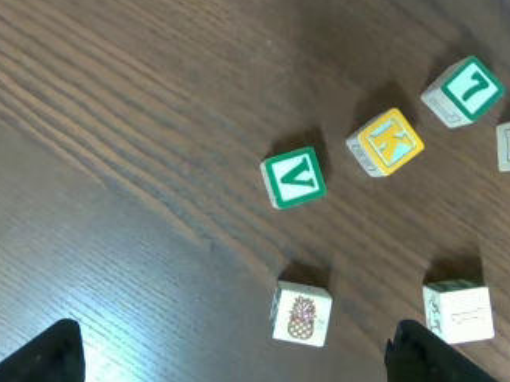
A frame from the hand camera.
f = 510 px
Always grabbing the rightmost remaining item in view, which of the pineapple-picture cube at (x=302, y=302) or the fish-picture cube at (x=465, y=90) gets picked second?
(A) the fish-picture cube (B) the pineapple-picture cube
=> B
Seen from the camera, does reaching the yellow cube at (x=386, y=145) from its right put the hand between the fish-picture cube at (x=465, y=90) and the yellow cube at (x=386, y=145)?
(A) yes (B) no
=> A
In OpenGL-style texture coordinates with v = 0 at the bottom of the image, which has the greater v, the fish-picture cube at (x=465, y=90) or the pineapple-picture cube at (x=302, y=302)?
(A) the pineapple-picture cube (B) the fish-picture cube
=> B
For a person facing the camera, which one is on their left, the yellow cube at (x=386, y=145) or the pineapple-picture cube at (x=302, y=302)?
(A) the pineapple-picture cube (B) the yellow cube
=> B
